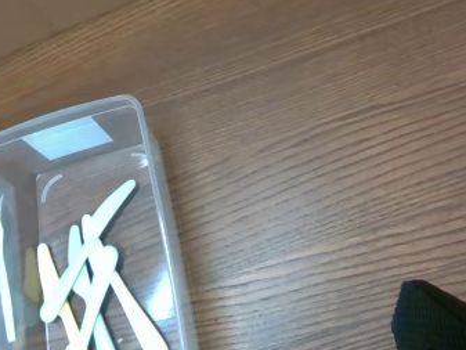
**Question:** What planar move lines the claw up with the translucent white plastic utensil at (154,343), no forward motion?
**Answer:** 0.023m left and 0.294m down, then it's aligned.

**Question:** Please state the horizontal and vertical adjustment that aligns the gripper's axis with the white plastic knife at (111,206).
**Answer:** Go 0.074m left and 0.207m down.

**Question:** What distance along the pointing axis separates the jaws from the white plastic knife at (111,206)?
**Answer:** 0.347m in the pointing direction.

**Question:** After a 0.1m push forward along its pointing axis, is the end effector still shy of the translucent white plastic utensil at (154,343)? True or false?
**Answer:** true

